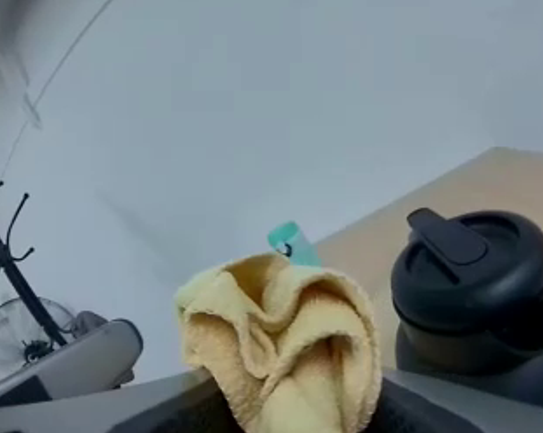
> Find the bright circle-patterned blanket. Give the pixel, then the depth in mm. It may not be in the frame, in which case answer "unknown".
unknown
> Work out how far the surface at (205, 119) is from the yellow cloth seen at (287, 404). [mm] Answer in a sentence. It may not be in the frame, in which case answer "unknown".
The distance from the surface at (205, 119) to the yellow cloth seen at (287, 404) is 1116 mm.
